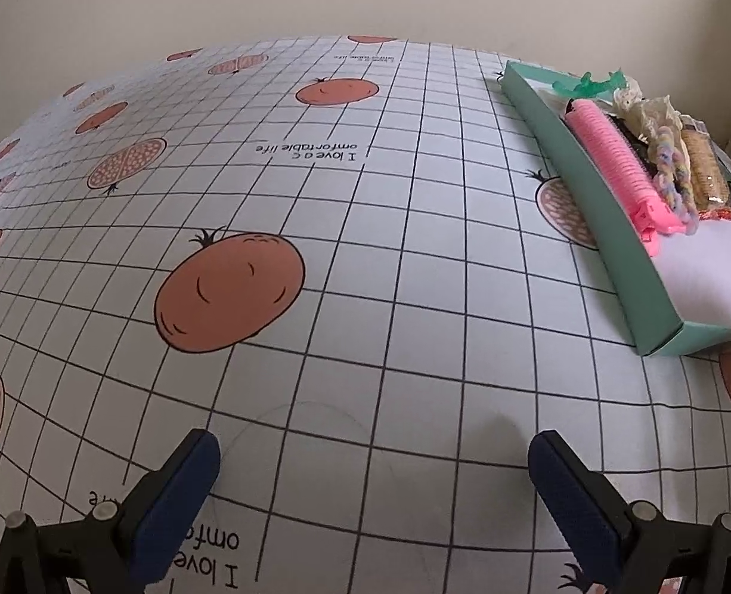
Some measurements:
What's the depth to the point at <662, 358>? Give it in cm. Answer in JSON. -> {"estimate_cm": 12.8}
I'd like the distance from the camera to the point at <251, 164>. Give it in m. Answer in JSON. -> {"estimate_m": 0.210}
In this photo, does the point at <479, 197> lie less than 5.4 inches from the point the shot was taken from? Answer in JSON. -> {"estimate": false}
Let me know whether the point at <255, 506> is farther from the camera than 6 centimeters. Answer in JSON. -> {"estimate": true}
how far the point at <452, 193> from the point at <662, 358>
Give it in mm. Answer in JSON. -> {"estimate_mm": 138}
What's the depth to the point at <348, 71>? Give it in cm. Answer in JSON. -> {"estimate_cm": 31.4}
